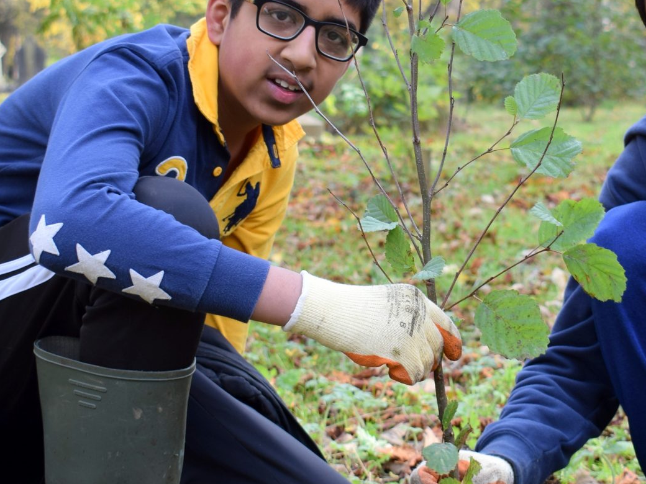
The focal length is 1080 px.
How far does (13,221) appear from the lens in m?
2.08

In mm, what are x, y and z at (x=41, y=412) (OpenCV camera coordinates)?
(-527, 322, 2094)

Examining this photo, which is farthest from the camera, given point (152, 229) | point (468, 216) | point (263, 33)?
point (468, 216)

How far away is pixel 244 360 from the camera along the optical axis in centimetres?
238

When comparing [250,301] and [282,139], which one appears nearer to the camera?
[250,301]

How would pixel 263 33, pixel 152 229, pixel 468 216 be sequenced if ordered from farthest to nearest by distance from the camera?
pixel 468 216 → pixel 263 33 → pixel 152 229

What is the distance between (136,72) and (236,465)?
78cm

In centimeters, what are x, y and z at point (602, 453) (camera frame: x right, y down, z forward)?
(80, 60, 303)

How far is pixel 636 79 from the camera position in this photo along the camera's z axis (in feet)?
45.6

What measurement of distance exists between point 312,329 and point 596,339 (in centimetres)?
74

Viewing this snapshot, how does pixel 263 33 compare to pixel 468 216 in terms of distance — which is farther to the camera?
pixel 468 216

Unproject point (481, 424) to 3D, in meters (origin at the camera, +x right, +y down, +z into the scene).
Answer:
(0.46, 0.53, 3.12)

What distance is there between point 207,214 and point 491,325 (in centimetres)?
52

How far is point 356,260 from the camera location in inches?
217

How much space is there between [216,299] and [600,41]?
40.3ft

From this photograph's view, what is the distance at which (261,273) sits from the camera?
170 cm

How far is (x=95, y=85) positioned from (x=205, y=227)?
361 mm

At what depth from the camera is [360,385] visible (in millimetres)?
3784

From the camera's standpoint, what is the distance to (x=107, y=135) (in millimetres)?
1884

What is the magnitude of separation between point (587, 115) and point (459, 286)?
873cm

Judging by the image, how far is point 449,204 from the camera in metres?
7.00

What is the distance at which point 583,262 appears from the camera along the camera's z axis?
5.69 ft

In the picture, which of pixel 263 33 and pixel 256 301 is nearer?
pixel 256 301
